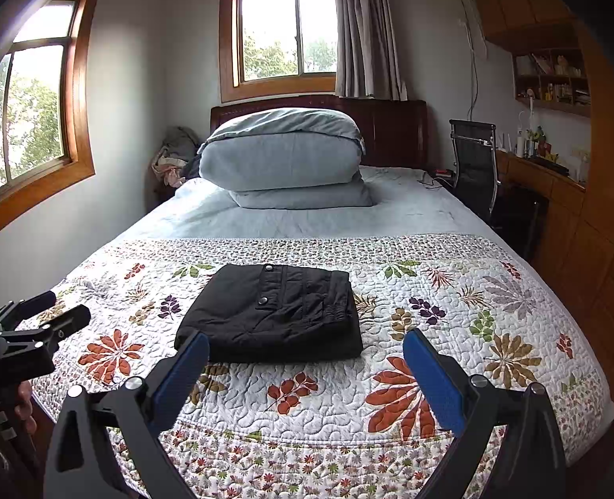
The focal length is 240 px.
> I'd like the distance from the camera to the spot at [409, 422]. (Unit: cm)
26 cm
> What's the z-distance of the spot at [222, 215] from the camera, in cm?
104 cm
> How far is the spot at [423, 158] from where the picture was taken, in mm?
1716 mm
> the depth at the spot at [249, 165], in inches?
37 in
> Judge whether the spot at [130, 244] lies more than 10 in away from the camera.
yes
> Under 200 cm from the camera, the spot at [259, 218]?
yes
